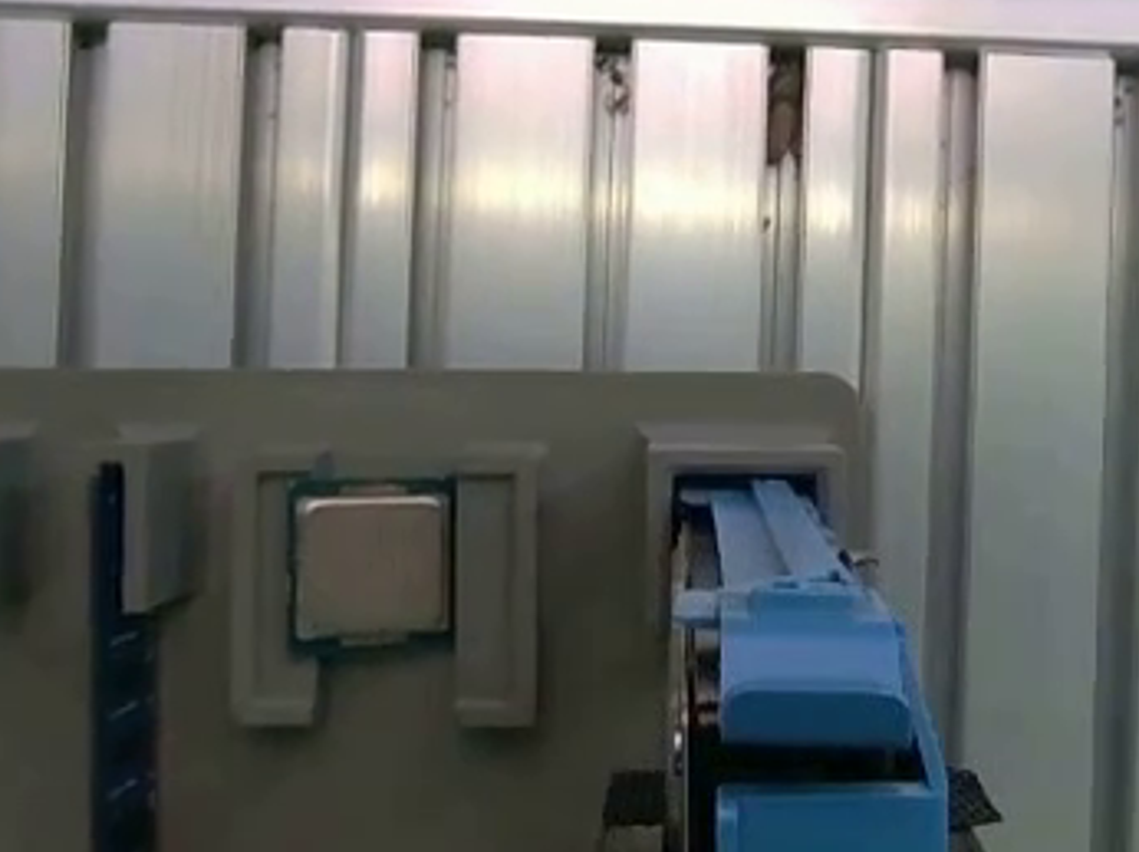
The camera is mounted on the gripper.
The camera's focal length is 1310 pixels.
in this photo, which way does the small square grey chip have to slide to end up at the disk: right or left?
Right.

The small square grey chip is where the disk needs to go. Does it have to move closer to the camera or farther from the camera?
Farther.

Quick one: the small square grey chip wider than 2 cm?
Yes.

